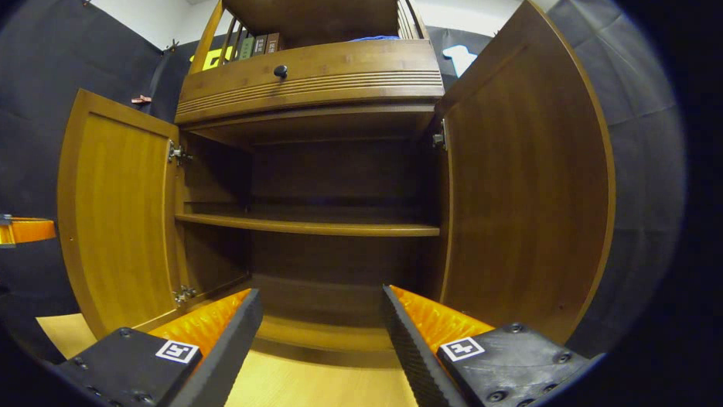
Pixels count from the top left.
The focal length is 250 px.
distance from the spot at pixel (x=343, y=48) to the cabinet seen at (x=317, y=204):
48.5 centimetres
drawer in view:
Yes
